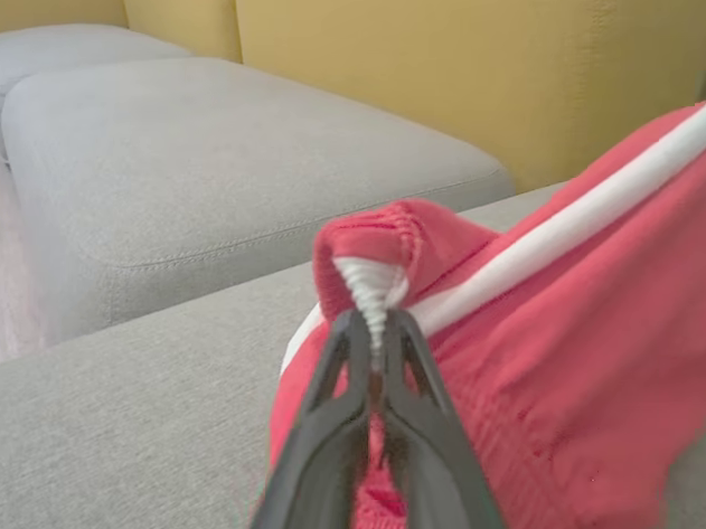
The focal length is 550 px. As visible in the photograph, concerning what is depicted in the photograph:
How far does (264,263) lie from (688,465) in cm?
40.4

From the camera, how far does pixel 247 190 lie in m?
0.59

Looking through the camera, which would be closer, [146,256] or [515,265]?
[515,265]

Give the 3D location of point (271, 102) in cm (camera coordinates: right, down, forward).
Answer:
(-13.2, -26.4, 90.6)

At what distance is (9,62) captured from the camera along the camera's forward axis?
154.7 cm

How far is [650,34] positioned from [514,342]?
711 mm

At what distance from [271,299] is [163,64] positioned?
1089mm

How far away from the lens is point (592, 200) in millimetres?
169

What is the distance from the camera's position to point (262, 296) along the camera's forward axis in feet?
1.23

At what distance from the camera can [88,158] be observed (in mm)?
703

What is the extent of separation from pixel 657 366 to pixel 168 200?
1.634 ft

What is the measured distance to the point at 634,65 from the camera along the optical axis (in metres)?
0.69

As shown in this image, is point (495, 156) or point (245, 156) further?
point (495, 156)

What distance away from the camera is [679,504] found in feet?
0.69

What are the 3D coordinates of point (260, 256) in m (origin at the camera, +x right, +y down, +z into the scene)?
(-0.091, -0.007, 0.544)

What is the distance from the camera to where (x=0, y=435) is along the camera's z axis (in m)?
0.26

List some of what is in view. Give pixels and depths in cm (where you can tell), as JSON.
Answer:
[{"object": "waistband", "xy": [389, 241]}, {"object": "yellow sofa", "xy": [486, 2], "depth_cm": 76.6}]

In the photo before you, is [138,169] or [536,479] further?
[138,169]
